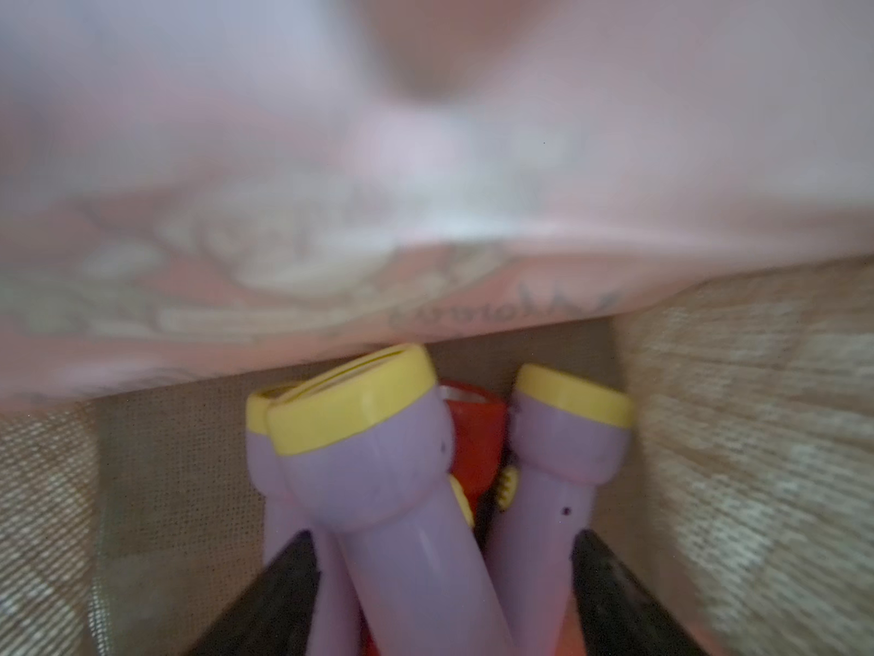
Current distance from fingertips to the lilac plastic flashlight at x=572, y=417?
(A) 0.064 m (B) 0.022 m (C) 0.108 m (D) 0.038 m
(A) 0.064 m
